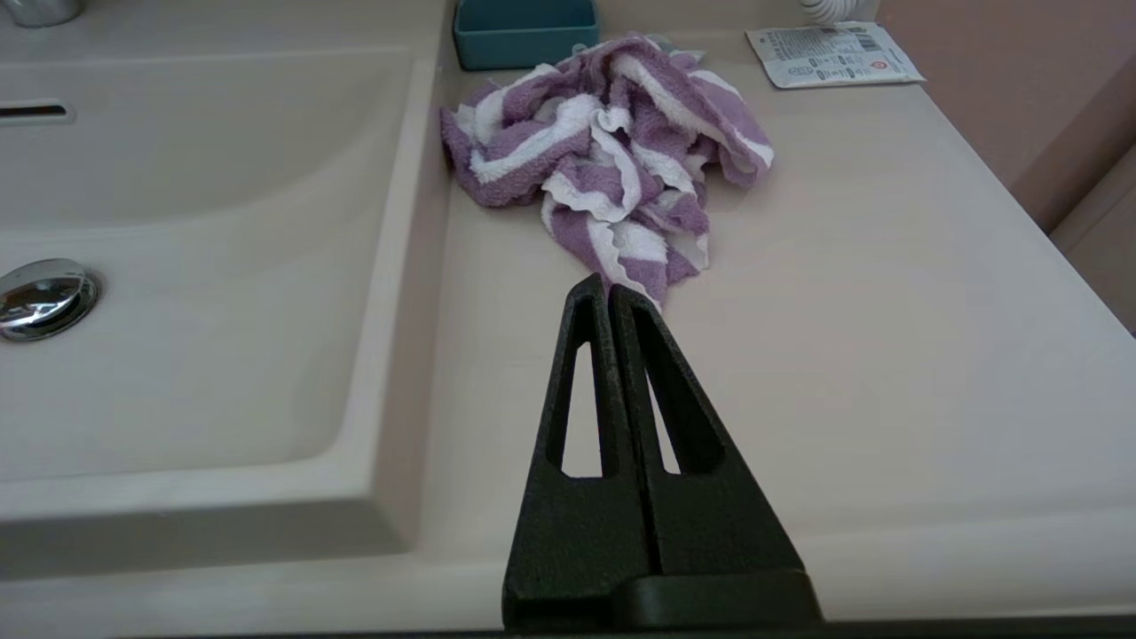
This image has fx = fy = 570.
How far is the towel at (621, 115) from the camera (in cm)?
33.1
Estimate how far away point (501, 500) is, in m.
0.266
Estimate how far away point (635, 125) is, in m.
0.347
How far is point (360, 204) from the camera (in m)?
0.401
